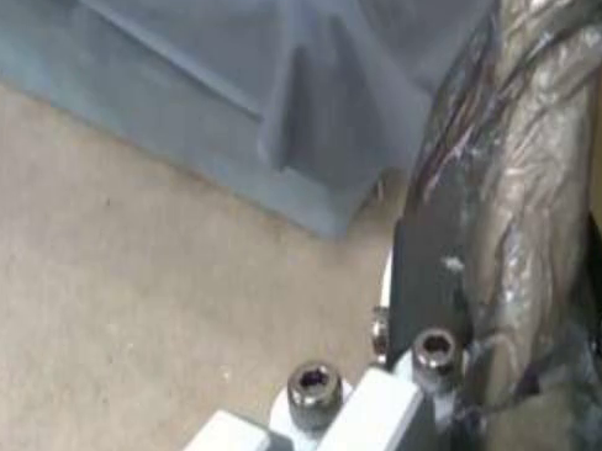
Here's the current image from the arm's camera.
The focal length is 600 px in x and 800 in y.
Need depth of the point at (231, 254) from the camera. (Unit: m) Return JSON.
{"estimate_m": 0.754}
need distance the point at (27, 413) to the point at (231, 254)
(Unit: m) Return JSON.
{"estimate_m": 0.238}
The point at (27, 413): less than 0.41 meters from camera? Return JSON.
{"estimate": false}
